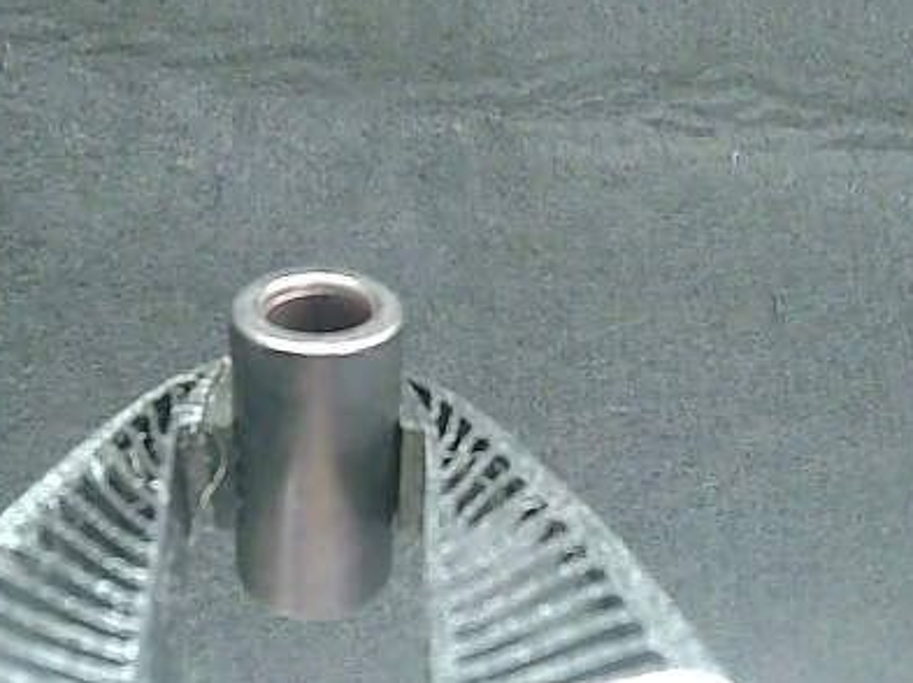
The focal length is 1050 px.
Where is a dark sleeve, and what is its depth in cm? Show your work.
Position in the image: (314, 458)
Opposite edges: (301, 619), (321, 273)
Size in pixels = √((321 - 301)² + (619 - 273)²) = 347 px
Actual size ≈ 4.1 cm
Depth = focal length × actual size / size in pixels = 1050 × 4.1 / 347 = 12.4 cm
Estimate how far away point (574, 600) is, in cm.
9.1
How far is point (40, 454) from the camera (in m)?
0.219
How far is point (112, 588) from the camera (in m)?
0.093
